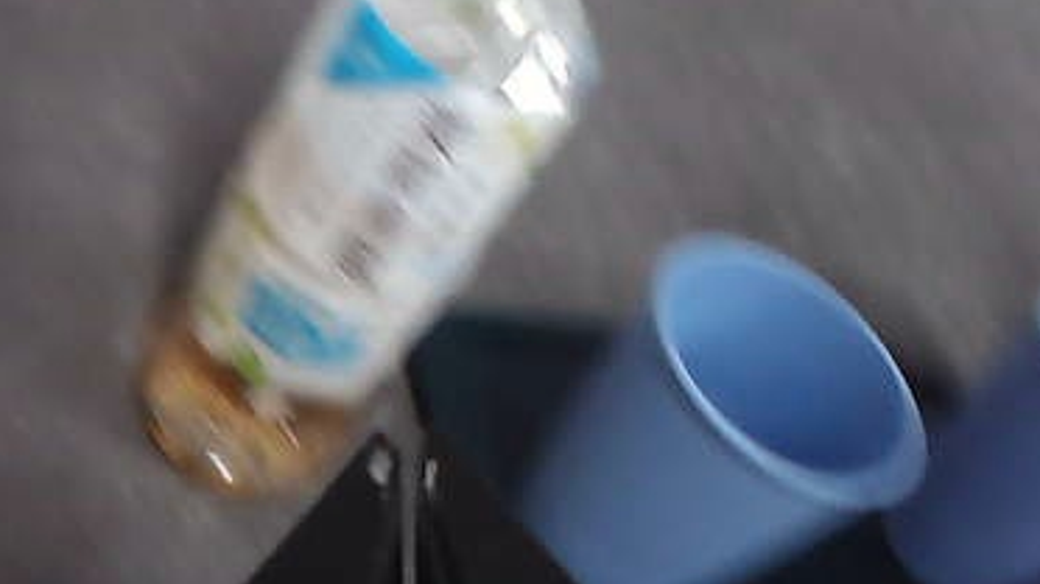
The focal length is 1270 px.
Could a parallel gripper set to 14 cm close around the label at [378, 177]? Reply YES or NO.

YES

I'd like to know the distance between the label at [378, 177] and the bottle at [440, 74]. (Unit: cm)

3.1

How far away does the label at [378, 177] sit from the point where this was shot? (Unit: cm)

28.9

